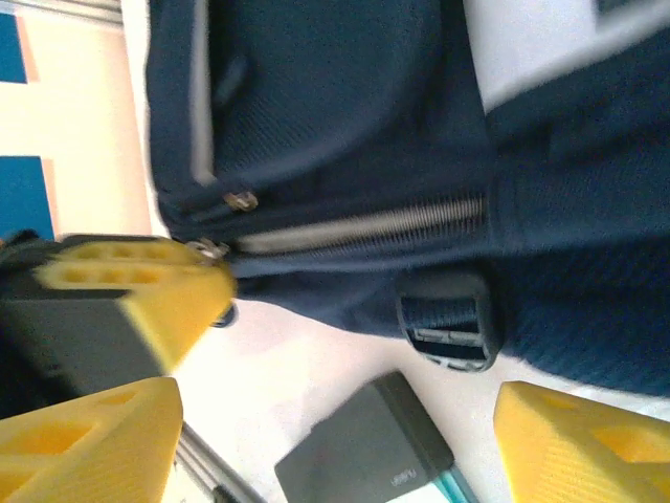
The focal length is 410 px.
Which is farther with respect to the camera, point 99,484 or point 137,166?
point 137,166

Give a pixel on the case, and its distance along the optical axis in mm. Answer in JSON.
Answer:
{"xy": [366, 452], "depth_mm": 274}

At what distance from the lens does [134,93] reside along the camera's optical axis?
2.234 feet

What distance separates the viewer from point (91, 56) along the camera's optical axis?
0.659 meters

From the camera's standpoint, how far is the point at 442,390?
9.67 inches

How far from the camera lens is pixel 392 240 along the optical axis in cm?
13.8

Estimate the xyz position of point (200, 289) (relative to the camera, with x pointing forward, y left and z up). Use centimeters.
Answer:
(15.4, 5.0, -1.4)

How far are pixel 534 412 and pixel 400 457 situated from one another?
198mm

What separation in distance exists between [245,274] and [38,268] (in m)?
0.076

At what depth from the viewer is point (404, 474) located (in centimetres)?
24.9

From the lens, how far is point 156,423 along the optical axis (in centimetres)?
8.3

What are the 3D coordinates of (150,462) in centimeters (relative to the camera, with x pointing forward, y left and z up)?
(8.1, 3.6, -4.2)

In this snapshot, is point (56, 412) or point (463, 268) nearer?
point (56, 412)

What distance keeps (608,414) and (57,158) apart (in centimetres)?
75.7

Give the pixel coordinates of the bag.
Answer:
[345,105]

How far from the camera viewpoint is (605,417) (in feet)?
0.237

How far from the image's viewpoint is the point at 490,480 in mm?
228

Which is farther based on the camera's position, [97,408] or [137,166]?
[137,166]

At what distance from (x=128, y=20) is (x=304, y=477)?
2.160ft
